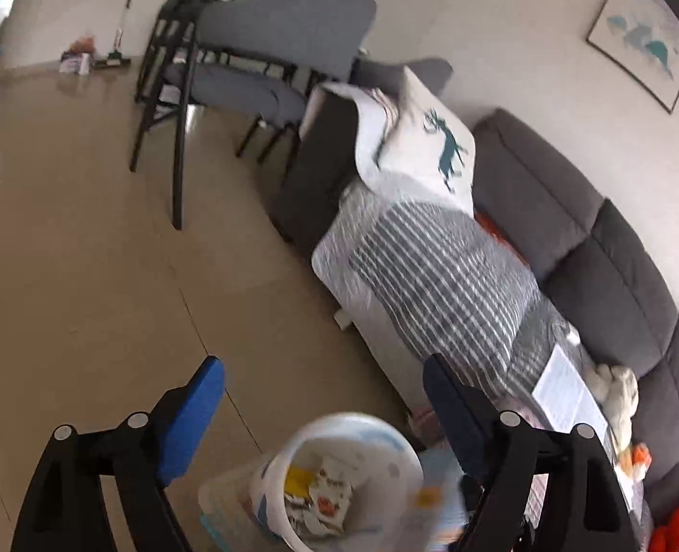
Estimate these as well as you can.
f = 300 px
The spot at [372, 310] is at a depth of 28 in.
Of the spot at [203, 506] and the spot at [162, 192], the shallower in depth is the spot at [203, 506].
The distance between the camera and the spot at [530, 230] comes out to 33 in.
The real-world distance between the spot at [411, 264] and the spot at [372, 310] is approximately 6 in.
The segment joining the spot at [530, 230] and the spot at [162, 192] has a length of 50 in.
